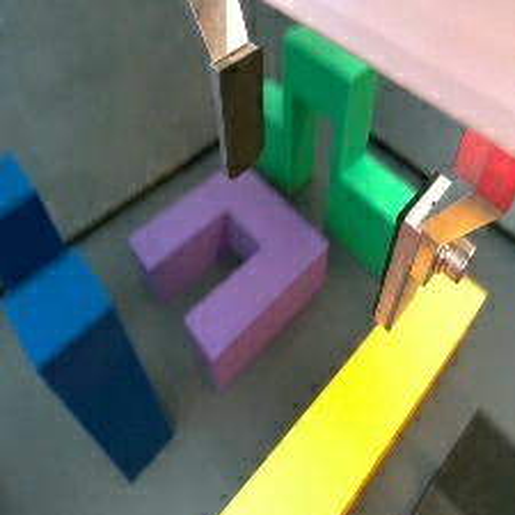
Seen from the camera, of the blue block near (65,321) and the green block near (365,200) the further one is the green block.
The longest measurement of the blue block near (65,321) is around 102 mm.
